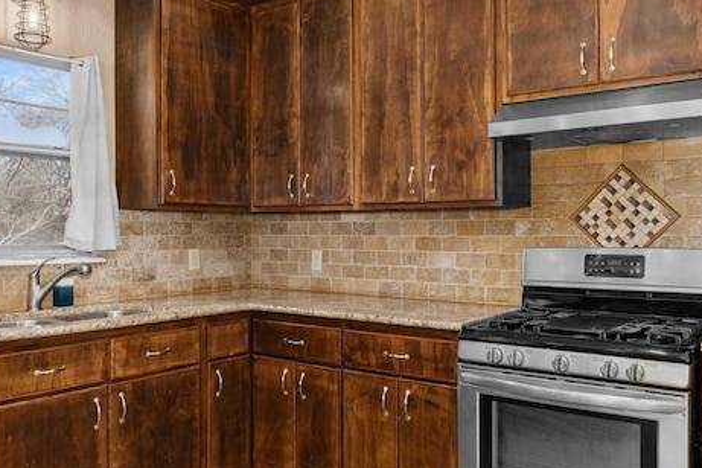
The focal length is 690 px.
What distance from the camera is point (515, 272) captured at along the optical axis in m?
3.11

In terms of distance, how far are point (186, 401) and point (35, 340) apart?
774 millimetres

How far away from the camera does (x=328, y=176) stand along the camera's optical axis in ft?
11.2

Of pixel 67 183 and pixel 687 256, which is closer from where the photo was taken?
pixel 687 256

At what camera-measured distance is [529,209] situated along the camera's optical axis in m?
3.09

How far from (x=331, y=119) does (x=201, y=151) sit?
68 cm

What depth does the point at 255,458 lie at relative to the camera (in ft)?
10.7

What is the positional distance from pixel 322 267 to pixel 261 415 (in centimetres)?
92

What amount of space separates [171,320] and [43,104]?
124 centimetres

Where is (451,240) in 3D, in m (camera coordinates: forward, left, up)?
(3.33, -0.49, -0.03)

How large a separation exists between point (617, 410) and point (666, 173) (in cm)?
106

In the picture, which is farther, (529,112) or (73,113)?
(73,113)

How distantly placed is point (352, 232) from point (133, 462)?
159cm

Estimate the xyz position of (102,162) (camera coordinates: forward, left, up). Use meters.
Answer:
(3.33, 1.21, 0.35)

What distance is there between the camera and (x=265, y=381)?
3.22 meters

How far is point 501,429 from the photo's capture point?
2469 mm

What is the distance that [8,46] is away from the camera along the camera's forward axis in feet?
9.97

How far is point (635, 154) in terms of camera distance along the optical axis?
2814 mm

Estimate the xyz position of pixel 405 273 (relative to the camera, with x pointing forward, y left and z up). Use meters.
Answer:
(3.49, -0.28, -0.20)

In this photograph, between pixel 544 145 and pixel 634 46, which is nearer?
pixel 634 46

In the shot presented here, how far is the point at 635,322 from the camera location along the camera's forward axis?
2535 mm
